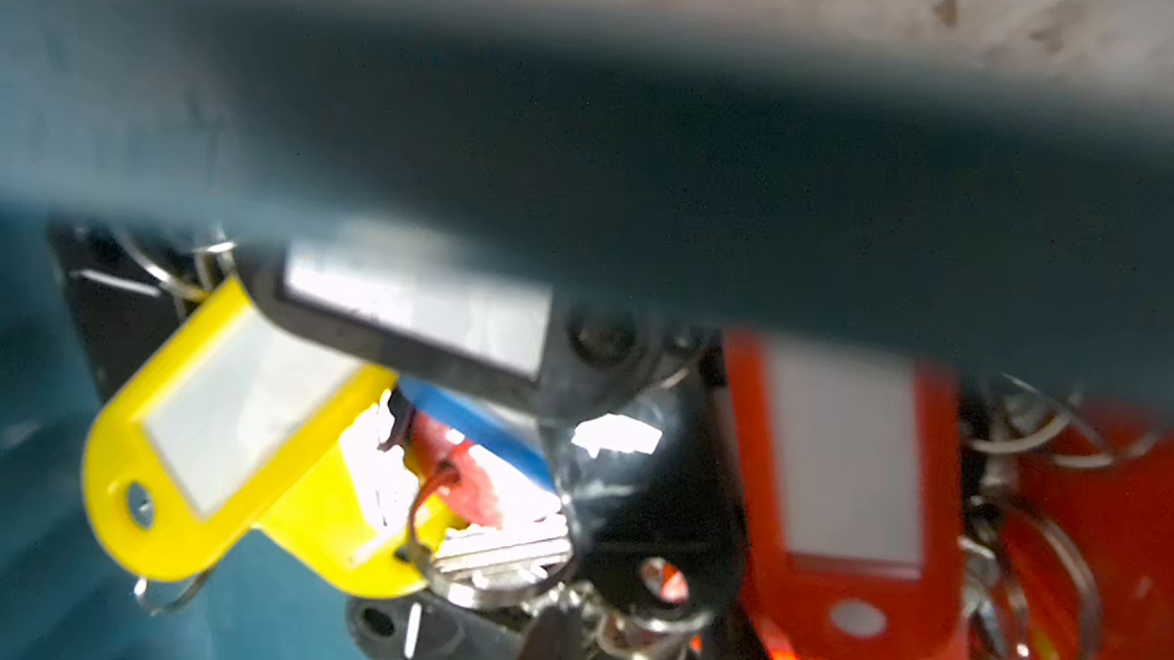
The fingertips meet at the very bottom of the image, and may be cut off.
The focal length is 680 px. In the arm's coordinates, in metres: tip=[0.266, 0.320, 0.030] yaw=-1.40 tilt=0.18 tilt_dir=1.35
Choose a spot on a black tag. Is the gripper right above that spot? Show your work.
Black tag: pixel (659, 573)
Spot straight below the gripper: (646, 639)
Gap right in the picture: about 0.003 m
Gap up in the picture: about 0.021 m
Picture right, in the arm's axes = (cos(yaw), sin(yaw)) = (cos(-1.40), sin(-1.40)) = (0.170, -0.985)
Picture up, in the arm's axes = (-sin(yaw), cos(yaw)) = (0.985, 0.170)
Move = gap right * picture right + gap up * picture up = 0.003 * (0.170, -0.985) + 0.021 * (0.985, 0.170) = (0.021, 0.001) m
New position = tip + move = (0.266, 0.320) + (0.021, 0.001) = (0.287, 0.321) m
Length of the move = sqrt(0.021^2 + 0.001^2) = 0.021 m
Lined up (within 0.02 m)? 0.021 >= 0.02, so no
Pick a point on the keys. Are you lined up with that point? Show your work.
Keys: pixel (841, 520)
Spot straight below the gripper: (646, 639)
Gap right in the picture: about 0.022 m
Gap up in the picture: about 0.032 m
Picture right, in the arm's axes = (cos(yaw), sin(yaw)) = (cos(-1.40), sin(-1.40)) = (0.170, -0.985)
Picture up, in the arm's axes = (-sin(yaw), cos(yaw)) = (0.985, 0.170)
Move = gap right * picture right + gap up * picture up = 0.022 * (0.170, -0.985) + 0.032 * (0.985, 0.170) = (0.035, -0.016) m
New position = tip + move = (0.266, 0.320) + (0.035, -0.016) = (0.301, 0.304) m
Length of the move = sqrt(0.035^2 + (-0.016)^2) = 0.038 m
Lined up (within 0.02 m)? 0.038 >= 0.02, so no
